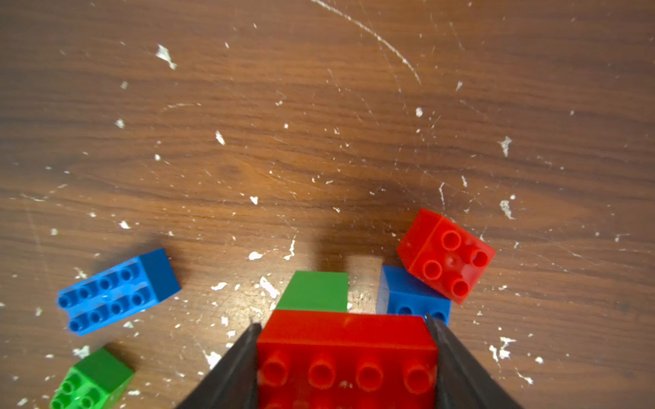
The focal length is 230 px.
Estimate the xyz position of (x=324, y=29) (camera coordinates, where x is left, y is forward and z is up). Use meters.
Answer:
(0.009, 0.144, 0.104)

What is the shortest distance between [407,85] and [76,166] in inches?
9.22

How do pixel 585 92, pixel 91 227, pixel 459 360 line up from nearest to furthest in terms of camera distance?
pixel 459 360 → pixel 585 92 → pixel 91 227

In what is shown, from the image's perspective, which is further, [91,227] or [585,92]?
[91,227]

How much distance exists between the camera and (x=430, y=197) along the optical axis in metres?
0.148

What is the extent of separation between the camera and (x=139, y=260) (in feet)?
0.476

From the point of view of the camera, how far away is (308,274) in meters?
0.131

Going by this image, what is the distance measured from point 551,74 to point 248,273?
0.738ft

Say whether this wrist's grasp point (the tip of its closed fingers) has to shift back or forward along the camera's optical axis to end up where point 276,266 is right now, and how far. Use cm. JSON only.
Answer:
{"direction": "forward", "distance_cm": 6.4}

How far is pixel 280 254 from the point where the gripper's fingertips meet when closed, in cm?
7.7

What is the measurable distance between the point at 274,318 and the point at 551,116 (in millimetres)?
186

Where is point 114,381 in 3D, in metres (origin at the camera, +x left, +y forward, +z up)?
(0.159, 0.163, -0.116)

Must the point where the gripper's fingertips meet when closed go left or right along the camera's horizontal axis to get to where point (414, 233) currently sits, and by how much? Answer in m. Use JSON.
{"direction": "right", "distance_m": 0.044}

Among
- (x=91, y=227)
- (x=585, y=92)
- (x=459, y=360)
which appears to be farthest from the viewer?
(x=91, y=227)

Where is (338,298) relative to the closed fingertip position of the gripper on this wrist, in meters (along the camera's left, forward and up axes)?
(0.000, 0.012, 0.010)

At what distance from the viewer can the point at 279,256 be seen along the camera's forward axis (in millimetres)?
158

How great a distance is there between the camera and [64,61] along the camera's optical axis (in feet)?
0.515

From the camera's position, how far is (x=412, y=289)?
0.123 m

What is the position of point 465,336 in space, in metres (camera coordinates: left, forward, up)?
(-0.086, 0.154, -0.081)

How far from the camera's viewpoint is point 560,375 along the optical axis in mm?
152

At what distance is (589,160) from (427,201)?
3.89 inches

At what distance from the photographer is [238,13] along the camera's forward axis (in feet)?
0.481

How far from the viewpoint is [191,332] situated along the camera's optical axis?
16.8 cm

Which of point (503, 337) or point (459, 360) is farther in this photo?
point (503, 337)

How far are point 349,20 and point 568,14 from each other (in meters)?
0.128

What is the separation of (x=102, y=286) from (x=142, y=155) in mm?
83
